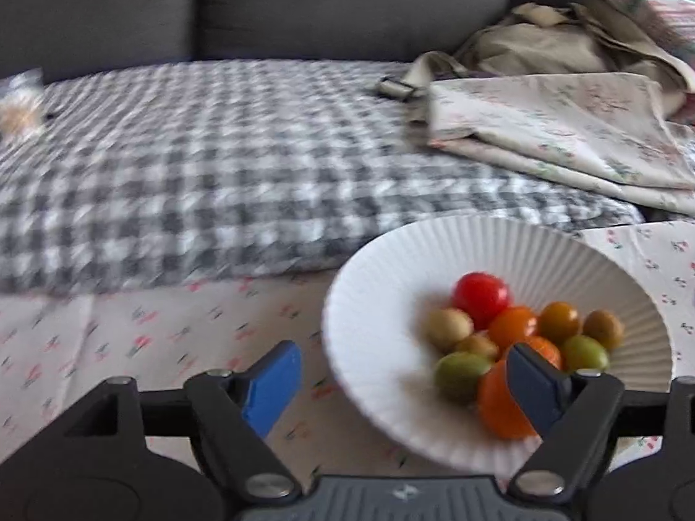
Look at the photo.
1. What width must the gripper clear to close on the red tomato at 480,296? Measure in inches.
1.3in
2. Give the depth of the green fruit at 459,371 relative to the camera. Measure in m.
0.238m
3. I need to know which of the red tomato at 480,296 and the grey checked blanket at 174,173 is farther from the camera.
the grey checked blanket
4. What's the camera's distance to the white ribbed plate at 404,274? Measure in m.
0.319m
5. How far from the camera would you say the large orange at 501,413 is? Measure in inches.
8.2in
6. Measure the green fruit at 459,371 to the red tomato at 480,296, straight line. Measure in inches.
2.7in
